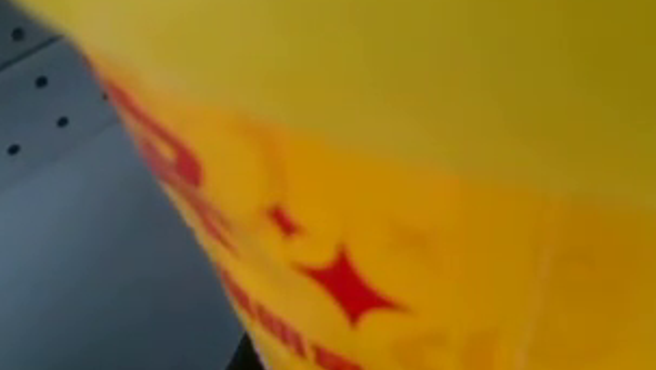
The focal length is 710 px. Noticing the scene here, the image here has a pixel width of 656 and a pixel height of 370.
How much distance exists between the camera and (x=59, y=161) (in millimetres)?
350

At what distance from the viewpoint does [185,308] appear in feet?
0.978

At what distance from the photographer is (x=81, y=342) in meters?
0.291

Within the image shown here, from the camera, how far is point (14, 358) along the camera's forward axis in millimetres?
288

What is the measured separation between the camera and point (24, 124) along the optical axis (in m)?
0.333

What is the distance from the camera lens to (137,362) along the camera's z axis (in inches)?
11.16

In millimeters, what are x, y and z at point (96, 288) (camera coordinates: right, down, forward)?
(-94, 43, 306)

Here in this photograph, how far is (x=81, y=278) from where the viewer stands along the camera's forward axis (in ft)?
1.016

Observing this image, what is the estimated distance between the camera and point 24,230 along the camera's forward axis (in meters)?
0.325

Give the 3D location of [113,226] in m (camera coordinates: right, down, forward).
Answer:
(-0.092, 0.019, 0.326)

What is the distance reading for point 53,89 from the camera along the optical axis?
1.100 feet
